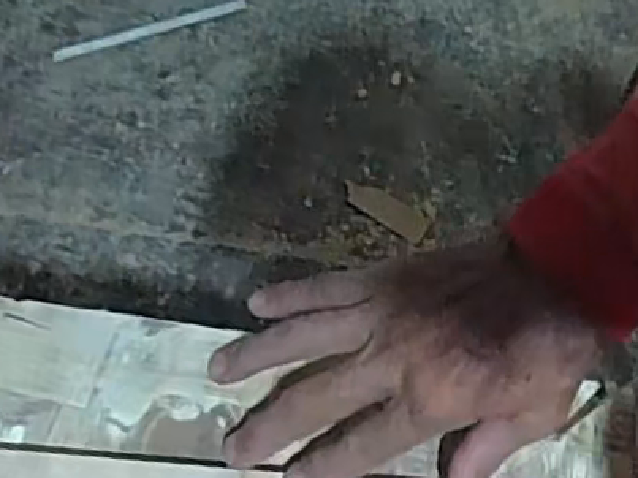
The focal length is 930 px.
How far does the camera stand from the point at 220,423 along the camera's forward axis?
47.5 centimetres

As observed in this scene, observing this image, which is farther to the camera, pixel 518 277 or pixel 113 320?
pixel 113 320

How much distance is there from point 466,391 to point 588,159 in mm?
111

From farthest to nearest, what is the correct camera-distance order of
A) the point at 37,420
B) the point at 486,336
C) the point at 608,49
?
the point at 608,49 > the point at 37,420 > the point at 486,336

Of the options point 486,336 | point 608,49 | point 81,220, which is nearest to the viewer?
point 486,336

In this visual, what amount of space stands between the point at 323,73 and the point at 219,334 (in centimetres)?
107.4

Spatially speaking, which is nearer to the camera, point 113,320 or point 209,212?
point 113,320

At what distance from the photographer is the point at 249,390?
48.1cm

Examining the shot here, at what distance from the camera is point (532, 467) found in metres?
0.472

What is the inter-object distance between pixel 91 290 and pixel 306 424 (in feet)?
3.214

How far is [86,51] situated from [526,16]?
72.1 cm

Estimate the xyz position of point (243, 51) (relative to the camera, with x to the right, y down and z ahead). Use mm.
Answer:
(-122, -303, 1511)

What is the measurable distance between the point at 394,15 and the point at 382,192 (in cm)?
32.5

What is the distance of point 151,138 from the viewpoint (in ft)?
4.734

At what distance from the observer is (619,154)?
0.385m

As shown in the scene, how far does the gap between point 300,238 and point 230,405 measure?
0.933m

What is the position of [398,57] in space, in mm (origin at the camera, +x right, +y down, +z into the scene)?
(130, -299, 1525)

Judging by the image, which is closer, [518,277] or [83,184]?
[518,277]

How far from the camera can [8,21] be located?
148.4 cm

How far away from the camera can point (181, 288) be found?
1360 mm

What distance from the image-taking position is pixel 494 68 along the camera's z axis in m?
1.514

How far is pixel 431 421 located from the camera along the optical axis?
0.391 metres

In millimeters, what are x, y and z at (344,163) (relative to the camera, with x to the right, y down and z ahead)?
(40, -117, 1452)
